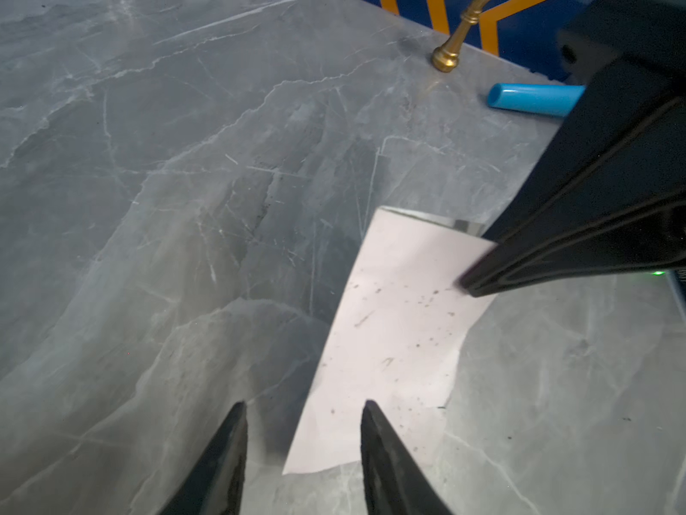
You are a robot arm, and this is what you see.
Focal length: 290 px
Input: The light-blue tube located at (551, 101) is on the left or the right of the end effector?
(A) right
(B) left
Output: (A) right
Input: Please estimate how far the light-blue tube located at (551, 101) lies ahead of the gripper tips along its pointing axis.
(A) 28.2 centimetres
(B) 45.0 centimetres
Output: (A) 28.2 centimetres
